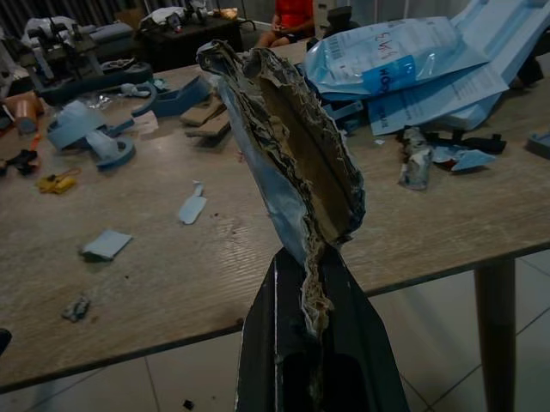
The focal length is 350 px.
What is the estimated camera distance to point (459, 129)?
0.383 m

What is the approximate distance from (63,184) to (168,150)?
0.130m

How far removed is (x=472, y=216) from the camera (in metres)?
0.282

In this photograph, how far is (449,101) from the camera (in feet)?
1.261

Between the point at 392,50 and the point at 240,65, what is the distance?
0.378 m

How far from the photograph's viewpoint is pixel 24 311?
0.922ft

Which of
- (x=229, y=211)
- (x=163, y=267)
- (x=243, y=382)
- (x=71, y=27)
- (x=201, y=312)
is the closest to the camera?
(x=243, y=382)

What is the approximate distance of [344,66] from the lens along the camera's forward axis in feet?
1.455

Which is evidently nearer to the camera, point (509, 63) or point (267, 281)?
point (267, 281)

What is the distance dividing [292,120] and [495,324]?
0.550m

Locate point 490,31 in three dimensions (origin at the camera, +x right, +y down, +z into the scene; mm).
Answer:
(253, -203, 409)

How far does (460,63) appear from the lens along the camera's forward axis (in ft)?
1.283

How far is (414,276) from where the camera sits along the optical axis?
0.246 meters

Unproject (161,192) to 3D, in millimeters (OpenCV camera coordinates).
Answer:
(-123, -13, 388)

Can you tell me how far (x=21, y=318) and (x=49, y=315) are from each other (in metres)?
0.024

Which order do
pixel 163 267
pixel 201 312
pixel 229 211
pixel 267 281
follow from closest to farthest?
pixel 267 281 < pixel 201 312 < pixel 163 267 < pixel 229 211

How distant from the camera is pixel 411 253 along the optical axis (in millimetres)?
263

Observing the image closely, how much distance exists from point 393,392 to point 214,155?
1.303ft

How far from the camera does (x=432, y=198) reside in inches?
12.12

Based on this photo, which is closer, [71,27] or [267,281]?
[267,281]

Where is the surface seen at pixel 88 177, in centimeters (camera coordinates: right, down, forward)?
(-23.2, -3.5, 44.3)

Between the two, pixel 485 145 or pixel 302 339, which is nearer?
pixel 302 339

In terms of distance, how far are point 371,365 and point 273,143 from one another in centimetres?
5.7
